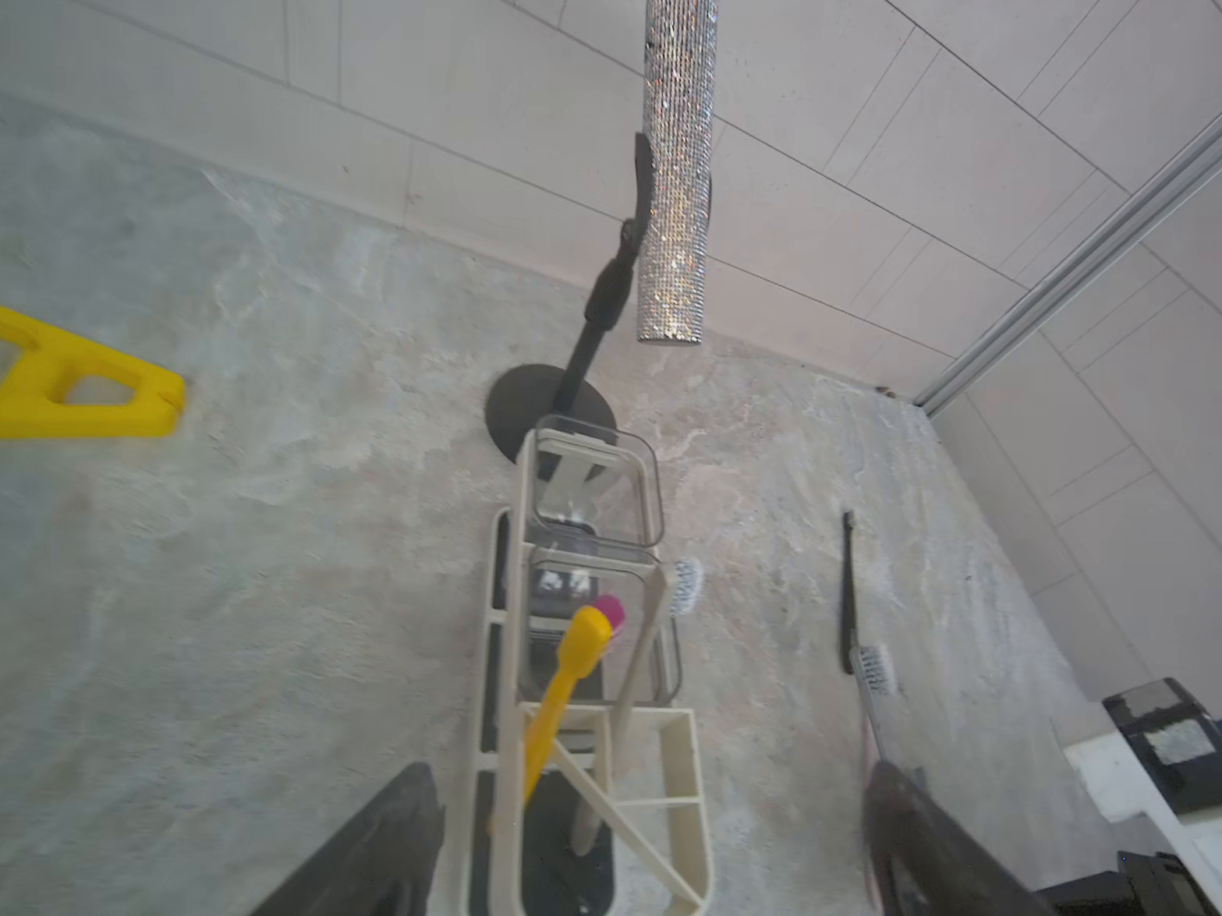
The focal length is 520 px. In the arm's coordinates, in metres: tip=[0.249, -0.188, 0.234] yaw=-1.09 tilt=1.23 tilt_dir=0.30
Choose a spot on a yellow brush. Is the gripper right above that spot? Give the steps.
Yellow brush: at (566, 686)
Going straight down, the gripper lands at: (439, 895)
Gap right in the image ≈ 0.006 m
Gap up in the image ≈ 0.043 m
Image right, in the arm's axes = (cos(yaw), sin(yaw)) = (cos(-1.09), sin(-1.09)) = (0.462, -0.887)
Image up, in the arm's axes = (-sin(yaw), cos(yaw)) = (0.887, 0.462)
Move = gap right × image right + gap up × image up = 0.006 × (0.462, -0.887) + 0.043 × (0.887, 0.462) = (0.041, 0.015) m
New position = tip + move = (0.249, -0.188) + (0.041, 0.015) = (0.290, -0.173) m
Length of the move = √(0.041² + 0.015²) = 0.044 m
Lined up (within 0.02 m)? 0.044 ≥ 0.02, so no
